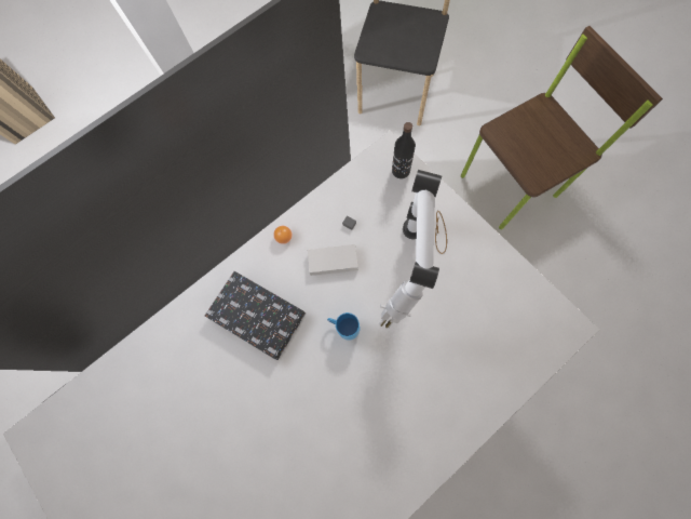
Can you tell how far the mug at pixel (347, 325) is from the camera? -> 1.47 m
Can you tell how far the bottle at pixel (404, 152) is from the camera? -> 1.45 m
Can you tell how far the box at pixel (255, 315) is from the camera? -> 1.45 m
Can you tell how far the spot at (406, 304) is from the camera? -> 1.15 m
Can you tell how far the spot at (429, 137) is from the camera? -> 2.49 m
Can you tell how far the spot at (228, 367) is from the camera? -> 1.45 m
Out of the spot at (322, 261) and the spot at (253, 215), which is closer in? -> the spot at (322, 261)
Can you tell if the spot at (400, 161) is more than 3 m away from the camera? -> nope
